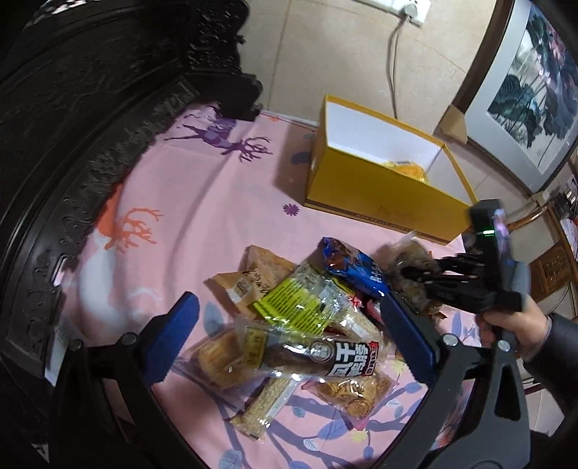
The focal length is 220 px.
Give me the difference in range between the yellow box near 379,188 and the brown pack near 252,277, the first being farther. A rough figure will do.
About 66 mm.
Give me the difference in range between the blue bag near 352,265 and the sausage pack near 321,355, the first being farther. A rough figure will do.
About 77 mm.
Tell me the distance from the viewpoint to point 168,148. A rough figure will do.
About 388 mm.
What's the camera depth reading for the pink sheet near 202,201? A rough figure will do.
About 329 mm.
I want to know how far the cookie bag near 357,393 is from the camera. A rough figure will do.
About 194 mm.
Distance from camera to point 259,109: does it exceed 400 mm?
Yes.
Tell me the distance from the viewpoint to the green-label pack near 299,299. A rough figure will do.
About 235 mm.
